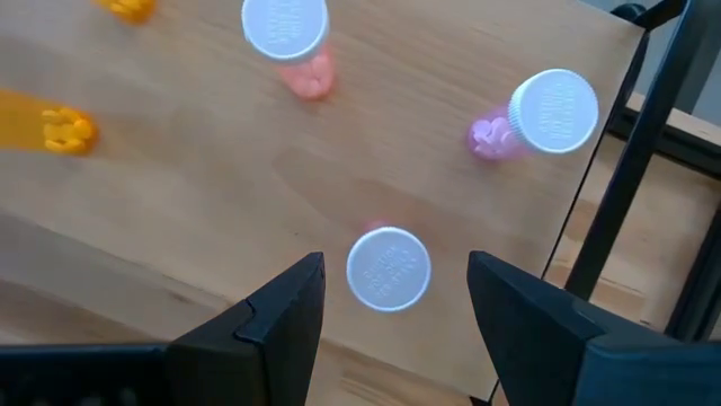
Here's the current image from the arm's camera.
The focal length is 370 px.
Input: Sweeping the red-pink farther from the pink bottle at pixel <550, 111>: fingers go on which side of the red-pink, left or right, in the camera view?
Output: right
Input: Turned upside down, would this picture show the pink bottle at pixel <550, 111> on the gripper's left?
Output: yes
